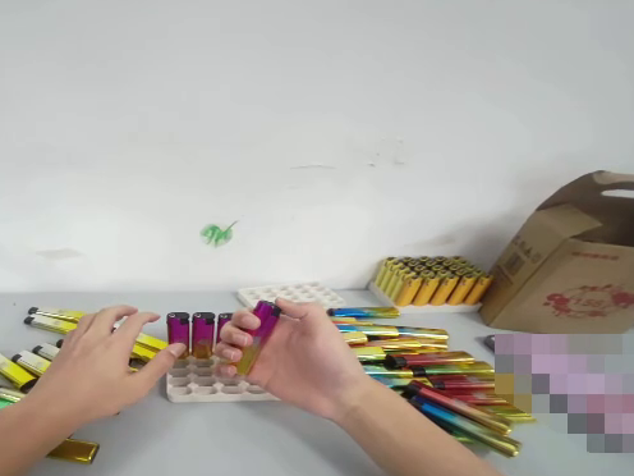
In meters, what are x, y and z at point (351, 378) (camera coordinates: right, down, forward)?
(0.025, 0.122, 0.271)

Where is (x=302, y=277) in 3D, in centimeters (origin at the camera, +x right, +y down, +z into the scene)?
(-2.0, 6.9, 56.8)

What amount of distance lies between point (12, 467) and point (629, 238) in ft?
2.092

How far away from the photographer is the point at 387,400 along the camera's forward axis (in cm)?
27.2

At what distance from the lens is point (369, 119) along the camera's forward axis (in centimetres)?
50.4

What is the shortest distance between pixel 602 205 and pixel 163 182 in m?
0.455

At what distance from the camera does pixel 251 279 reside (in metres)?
0.539

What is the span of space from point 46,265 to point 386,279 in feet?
1.418

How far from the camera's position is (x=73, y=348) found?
0.258 metres

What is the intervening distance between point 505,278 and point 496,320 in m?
0.065

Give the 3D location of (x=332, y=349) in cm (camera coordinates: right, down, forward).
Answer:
(1.2, 9.8, 27.7)

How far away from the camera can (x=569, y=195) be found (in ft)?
1.794

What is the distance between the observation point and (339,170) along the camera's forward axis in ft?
1.646

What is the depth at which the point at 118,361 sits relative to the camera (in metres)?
0.258

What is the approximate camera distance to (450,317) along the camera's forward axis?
54.8cm

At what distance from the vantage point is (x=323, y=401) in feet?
0.909
